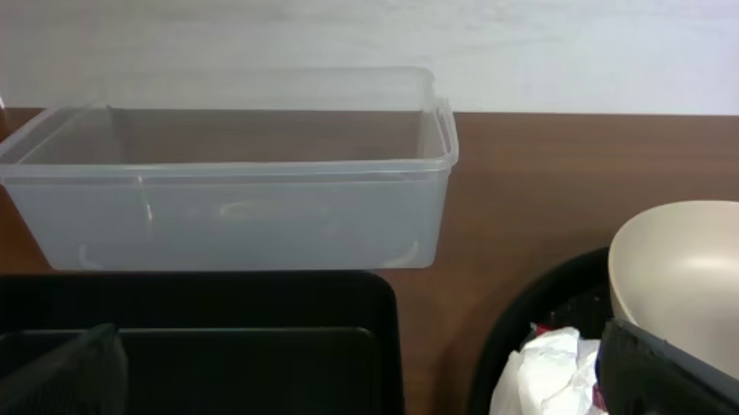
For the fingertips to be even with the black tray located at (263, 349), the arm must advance 14.9 centimeters.
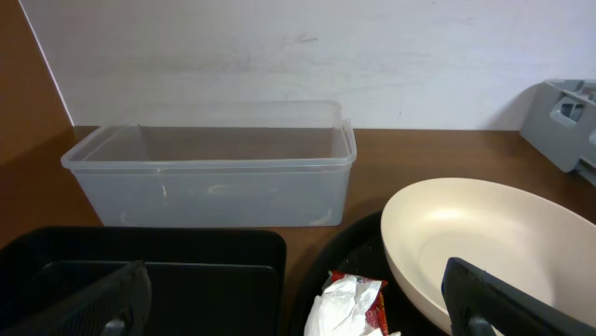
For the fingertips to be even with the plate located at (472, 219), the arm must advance 20.7 centimeters.
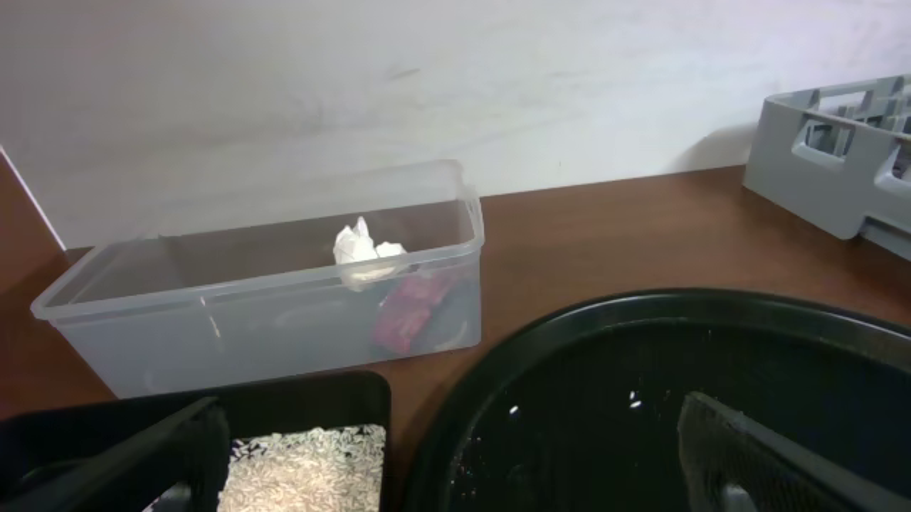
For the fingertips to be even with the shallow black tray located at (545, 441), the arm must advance 13.3 centimeters.
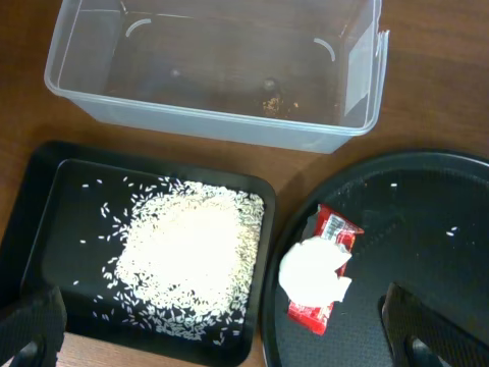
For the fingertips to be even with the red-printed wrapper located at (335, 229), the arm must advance 22.1 centimeters.
